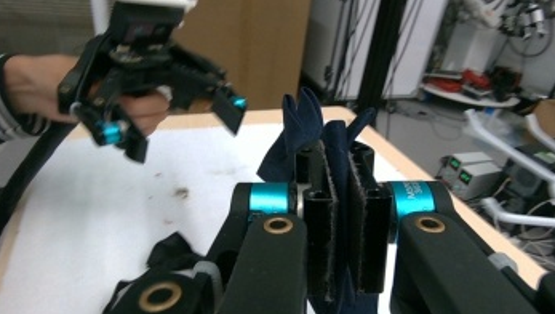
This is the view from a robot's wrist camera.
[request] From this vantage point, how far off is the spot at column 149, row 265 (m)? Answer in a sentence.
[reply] The distance from the camera to the spot at column 149, row 265 is 0.342 m.
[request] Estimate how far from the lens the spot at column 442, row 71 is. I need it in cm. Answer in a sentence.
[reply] The spot at column 442, row 71 is at a depth of 285.2 cm.
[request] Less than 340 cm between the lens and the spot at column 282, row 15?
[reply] yes
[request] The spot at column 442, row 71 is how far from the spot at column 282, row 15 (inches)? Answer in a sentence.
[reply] The spot at column 442, row 71 lies at a distance from the spot at column 282, row 15 of about 64.7 in.
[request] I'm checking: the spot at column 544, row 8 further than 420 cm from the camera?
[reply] no
